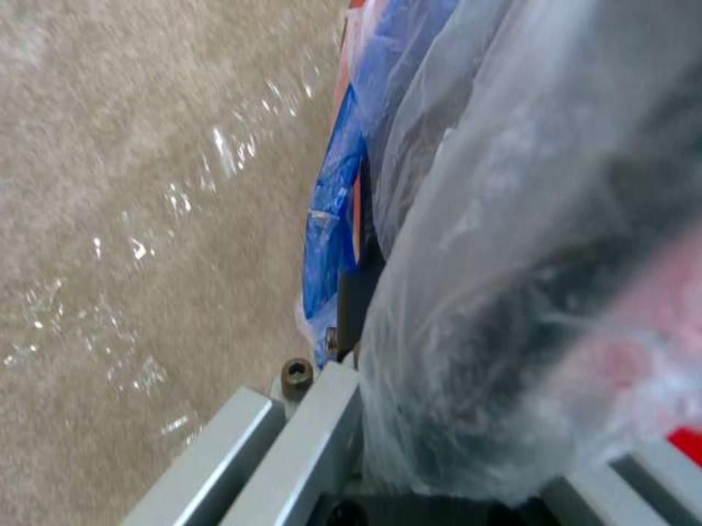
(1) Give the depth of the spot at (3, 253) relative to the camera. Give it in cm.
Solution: roughly 33.5 cm
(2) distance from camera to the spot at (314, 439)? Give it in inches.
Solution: roughly 2.7 in
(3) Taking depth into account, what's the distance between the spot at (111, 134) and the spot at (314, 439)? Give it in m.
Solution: roughly 0.396 m
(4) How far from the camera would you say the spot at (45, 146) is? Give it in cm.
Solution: roughly 34.9 cm
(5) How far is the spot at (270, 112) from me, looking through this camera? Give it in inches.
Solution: roughly 15.5 in
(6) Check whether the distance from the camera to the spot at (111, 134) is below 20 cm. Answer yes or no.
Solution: no
